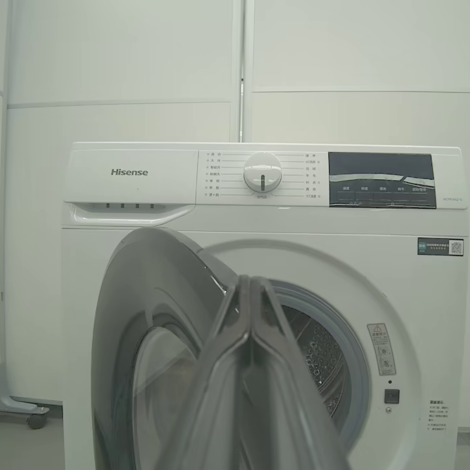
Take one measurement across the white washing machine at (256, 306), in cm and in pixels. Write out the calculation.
True span ≈ 56.3 cm
Edges: (63, 306), (465, 306)
Span in the image = 465 − 63 = 402 px
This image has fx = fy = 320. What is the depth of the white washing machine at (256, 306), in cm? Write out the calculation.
Distance from the camera = focal length × true span ÷ span in the image = 320 × 56.3 ÷ 402 = 44.8 cm
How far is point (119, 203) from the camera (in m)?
0.44
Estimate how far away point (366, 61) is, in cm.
91.6
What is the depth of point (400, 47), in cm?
90.8
